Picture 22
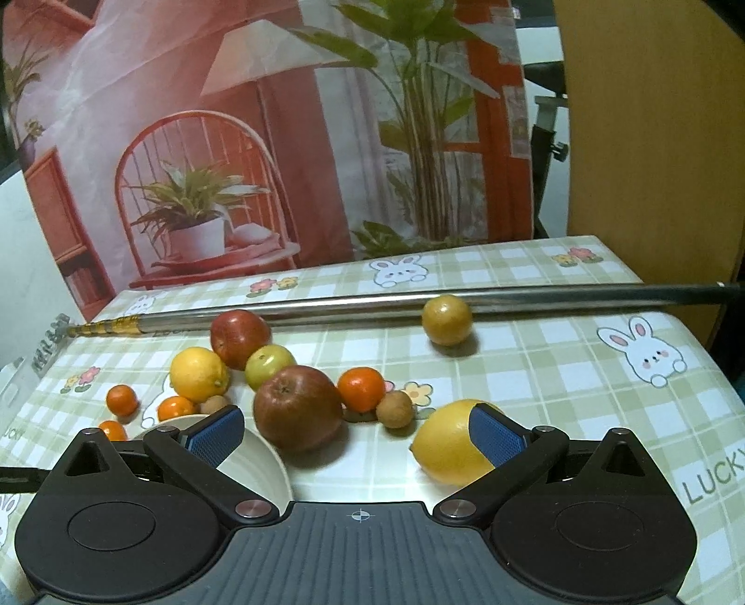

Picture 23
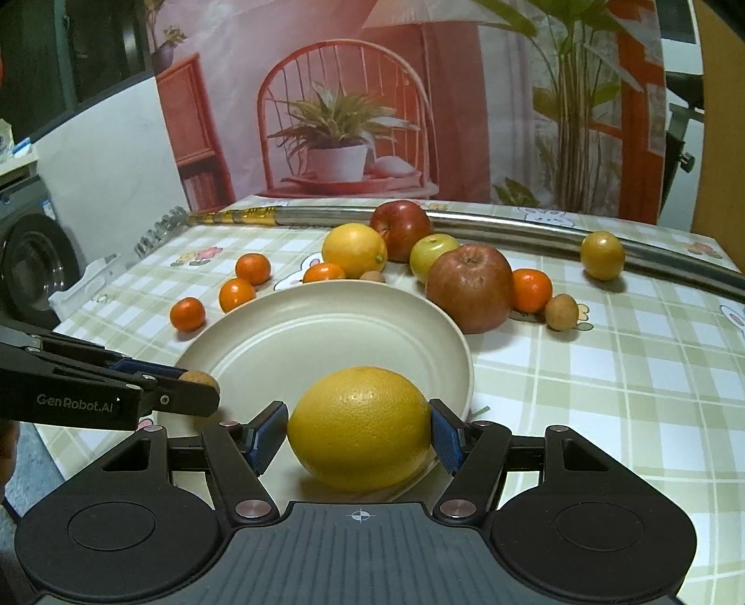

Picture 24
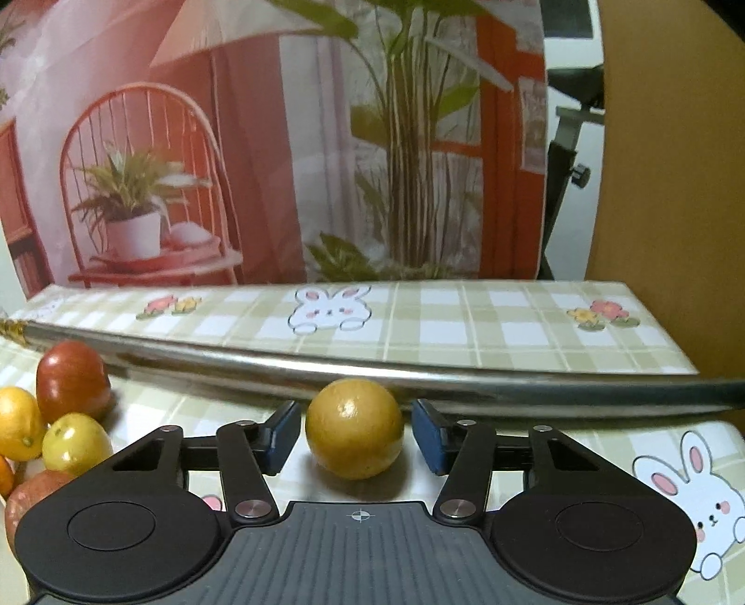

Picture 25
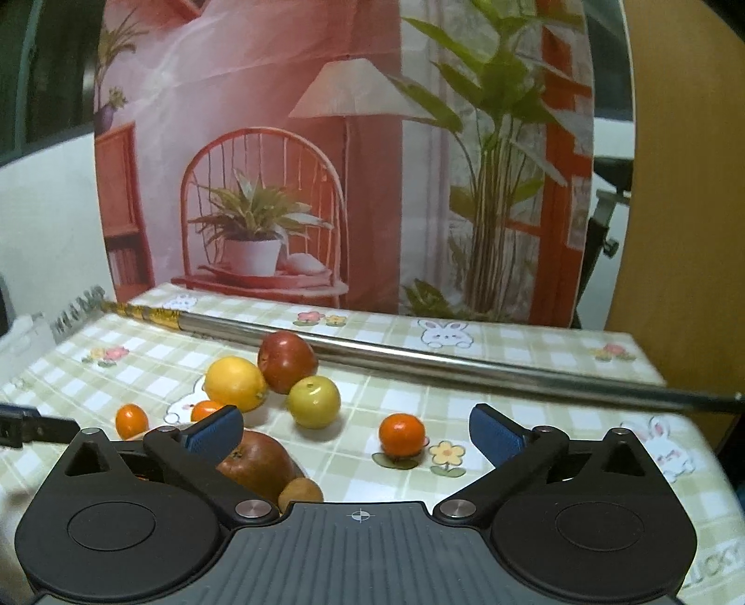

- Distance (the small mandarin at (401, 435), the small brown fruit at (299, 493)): 10.3 centimeters
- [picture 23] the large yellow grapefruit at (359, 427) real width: 5.4 centimeters
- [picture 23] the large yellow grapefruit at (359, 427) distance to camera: 11.5 centimeters
